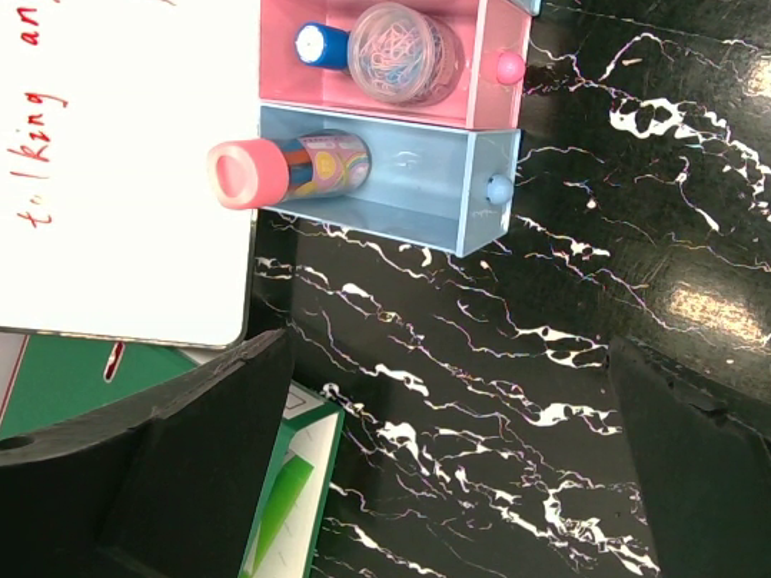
The width across the pink-capped cylinder at (252,173) works out to 3.6 centimetres.
From the pink-capped cylinder at (252,173) to the pink rectangular plastic bin at (491,26) it is 16.1 centimetres.
Along the camera's viewing axis, the pink rectangular plastic bin is 30.7 centimetres out.
